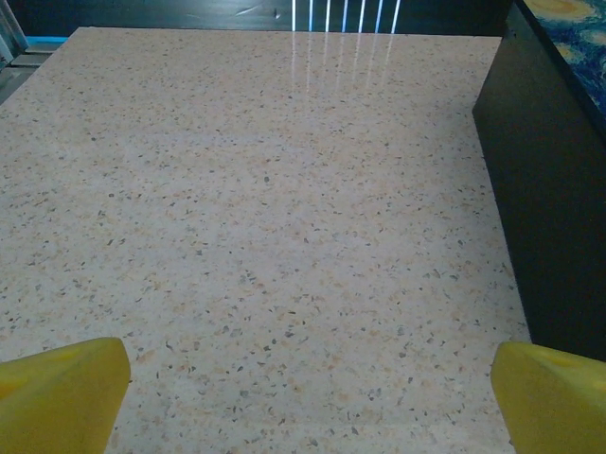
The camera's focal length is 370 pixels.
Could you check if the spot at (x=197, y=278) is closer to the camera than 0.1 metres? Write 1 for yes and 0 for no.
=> 0
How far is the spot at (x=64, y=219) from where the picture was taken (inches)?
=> Its depth is about 8.6 inches.
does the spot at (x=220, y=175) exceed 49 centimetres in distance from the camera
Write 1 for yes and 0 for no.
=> 0
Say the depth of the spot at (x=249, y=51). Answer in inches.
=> The camera is 14.6 inches from the spot at (x=249, y=51).
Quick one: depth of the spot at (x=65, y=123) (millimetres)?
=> I'd say 284 millimetres.
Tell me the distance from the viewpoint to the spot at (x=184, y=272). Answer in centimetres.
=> I'd say 19.6 centimetres.
